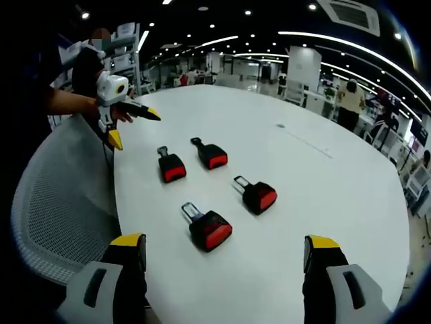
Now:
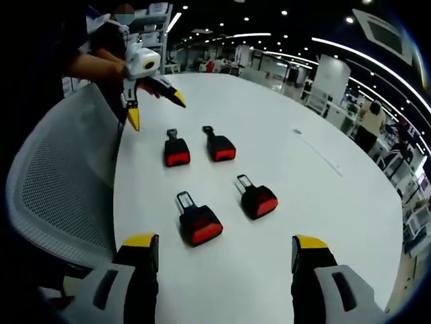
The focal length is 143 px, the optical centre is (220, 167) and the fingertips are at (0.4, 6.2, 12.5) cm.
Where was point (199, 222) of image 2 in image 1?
[209, 227]
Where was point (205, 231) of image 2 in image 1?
[216, 234]
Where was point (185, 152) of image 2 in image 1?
[180, 165]
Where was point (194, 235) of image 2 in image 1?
[207, 241]
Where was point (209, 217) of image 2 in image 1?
[217, 221]
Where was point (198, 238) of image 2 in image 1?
[211, 243]
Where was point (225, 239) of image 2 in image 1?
[236, 239]
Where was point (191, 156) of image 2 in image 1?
[186, 169]
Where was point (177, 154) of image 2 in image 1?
[172, 169]
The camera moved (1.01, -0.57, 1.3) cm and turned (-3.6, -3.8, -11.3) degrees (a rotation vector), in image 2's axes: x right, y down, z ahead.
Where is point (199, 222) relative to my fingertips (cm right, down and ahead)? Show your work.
Match in image 1: (209, 227)
Lens distortion: small
With the camera's turn undone = (209, 227) rotated by (3.6, 3.8, 11.3) degrees = (208, 214)
Parallax in x = 208 - 199 = 9 px, too small to triangulate
Depth by eye: about 18.1 cm
Right of the camera: about -2.7 cm
Down from the camera: about 7.4 cm
From the fingertips = (right, down, depth) - fingertips = (-2.7, 7.4, 18.1) - (0.4, 6.2, 12.5) = (-3.1, 1.2, 5.6) cm
Between the fingers? no
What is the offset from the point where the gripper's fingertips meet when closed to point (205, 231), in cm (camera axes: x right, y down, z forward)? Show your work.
Match in image 1: (216, 234)
Lens distortion: too large to triangulate
Depth by eye: about 17.6 cm
Right of the camera: about -1.9 cm
Down from the camera: about 8.5 cm
From the fingertips = (right, down, depth) - fingertips = (-1.9, 8.5, 17.6) - (0.4, 6.2, 12.5) = (-2.3, 2.3, 5.1) cm
Between the fingers? no
